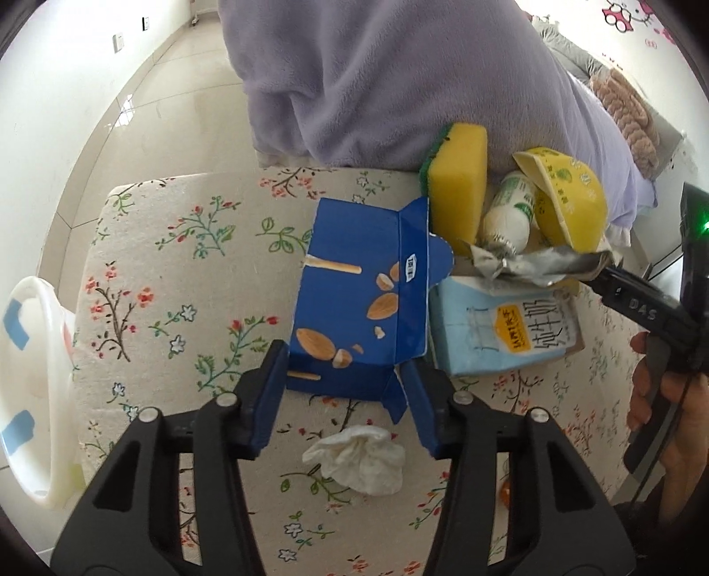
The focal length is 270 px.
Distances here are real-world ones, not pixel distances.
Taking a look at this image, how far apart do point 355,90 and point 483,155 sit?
0.10 m

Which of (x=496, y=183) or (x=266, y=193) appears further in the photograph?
(x=496, y=183)

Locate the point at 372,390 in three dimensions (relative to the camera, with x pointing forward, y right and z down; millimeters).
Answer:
(118, 13, 51)

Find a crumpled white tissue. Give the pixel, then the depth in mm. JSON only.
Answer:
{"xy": [359, 461], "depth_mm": 95}

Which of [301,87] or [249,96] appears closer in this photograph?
[301,87]

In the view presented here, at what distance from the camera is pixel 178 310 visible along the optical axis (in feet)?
0.40

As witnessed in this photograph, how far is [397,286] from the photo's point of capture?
0.411ft

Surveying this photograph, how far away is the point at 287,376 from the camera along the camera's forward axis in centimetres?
11.4

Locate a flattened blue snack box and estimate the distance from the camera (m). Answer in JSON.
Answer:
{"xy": [364, 284], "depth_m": 0.124}

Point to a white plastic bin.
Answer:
(31, 377)

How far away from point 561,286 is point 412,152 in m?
0.15

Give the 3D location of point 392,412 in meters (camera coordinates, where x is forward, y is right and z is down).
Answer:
(0.119, 0.024, 0.064)

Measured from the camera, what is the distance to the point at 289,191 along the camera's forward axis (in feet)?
0.56

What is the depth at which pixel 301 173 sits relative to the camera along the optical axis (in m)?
0.18

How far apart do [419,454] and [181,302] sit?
0.15m

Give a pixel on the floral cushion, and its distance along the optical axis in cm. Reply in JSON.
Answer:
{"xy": [177, 266], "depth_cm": 13.2}

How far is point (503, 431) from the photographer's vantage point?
64mm

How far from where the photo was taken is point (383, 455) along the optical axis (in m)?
0.10

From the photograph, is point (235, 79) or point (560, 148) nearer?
point (560, 148)

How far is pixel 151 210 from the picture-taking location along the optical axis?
0.469 feet

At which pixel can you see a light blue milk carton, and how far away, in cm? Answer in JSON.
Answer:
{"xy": [501, 328], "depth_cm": 11.9}

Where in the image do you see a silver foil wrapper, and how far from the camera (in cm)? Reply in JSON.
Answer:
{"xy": [527, 262], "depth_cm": 10.8}

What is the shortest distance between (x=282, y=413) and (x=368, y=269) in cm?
7.9
